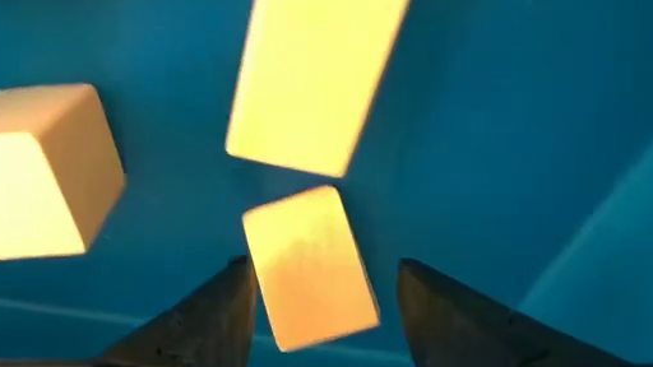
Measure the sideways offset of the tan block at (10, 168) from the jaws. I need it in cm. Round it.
left by 7

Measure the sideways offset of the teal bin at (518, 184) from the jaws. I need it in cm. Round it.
right by 6

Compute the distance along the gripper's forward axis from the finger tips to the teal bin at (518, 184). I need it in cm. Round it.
3

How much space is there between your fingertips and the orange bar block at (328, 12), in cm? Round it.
6

